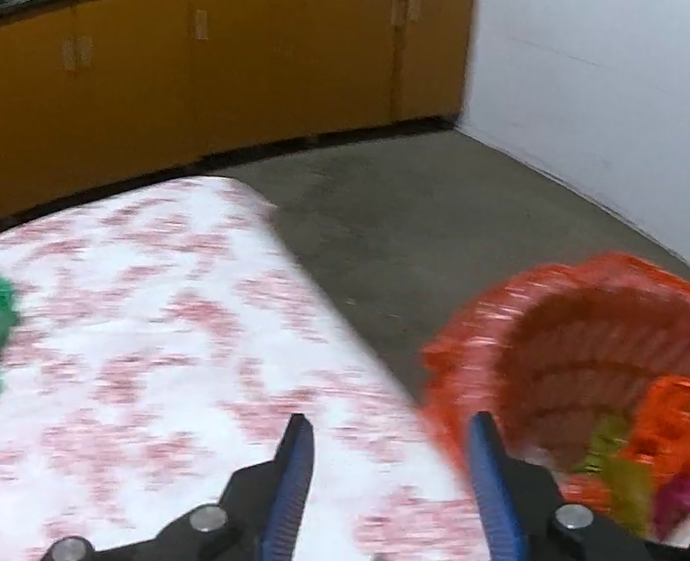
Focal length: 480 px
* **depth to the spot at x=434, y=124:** 2125 mm
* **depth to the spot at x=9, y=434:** 203 mm
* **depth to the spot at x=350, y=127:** 1864 mm
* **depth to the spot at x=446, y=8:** 1717 mm
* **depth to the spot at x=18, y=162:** 1294 mm
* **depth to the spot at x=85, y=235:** 362 mm
